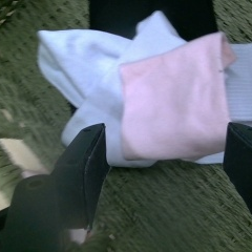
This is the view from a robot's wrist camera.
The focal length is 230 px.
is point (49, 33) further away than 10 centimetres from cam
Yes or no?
Yes.
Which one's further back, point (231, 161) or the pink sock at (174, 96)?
pink sock at (174, 96)
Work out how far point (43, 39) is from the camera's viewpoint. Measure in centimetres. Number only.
20.4
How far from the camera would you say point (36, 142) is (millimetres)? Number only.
172
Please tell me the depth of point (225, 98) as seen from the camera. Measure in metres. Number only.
0.141
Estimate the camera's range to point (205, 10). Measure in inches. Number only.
8.1
